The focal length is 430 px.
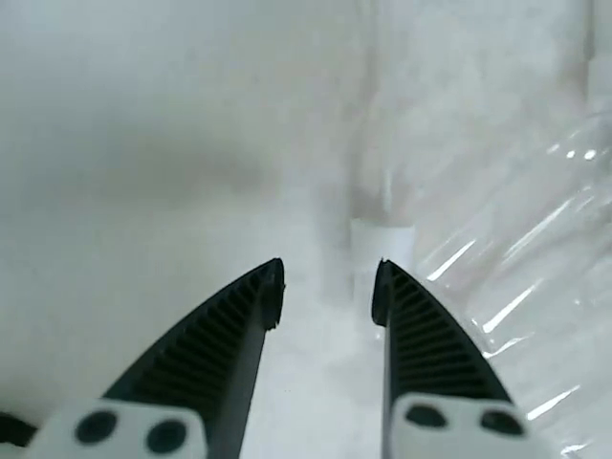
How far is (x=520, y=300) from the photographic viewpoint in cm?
19.5

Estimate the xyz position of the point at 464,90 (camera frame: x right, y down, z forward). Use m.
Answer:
(0.060, -0.056, 0.174)

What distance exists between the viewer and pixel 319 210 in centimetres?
16.4

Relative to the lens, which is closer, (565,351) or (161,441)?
(161,441)

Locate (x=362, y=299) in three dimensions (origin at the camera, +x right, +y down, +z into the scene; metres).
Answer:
(0.020, 0.029, 0.177)

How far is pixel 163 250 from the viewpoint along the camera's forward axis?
156mm

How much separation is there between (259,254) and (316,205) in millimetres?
28

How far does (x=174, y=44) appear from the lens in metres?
0.142

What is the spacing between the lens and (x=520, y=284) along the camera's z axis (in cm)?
19.4

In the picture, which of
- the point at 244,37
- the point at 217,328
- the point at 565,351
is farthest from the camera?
the point at 565,351

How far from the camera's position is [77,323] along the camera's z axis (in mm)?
152

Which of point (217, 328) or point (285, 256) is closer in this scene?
point (217, 328)

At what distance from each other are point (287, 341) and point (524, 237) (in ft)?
0.371

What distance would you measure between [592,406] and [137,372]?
0.734 ft

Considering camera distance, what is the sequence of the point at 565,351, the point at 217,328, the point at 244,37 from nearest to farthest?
the point at 217,328 → the point at 244,37 → the point at 565,351

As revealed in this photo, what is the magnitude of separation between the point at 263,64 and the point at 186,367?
10.5 centimetres

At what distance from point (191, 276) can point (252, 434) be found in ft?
0.233

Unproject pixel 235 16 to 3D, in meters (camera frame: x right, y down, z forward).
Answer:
(-0.026, -0.072, 0.146)

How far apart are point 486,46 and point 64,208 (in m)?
0.169

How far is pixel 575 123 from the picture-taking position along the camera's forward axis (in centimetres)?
18.9

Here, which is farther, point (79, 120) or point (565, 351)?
point (565, 351)

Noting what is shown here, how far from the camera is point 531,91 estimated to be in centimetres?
18.1

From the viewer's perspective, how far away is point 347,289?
0.174 metres
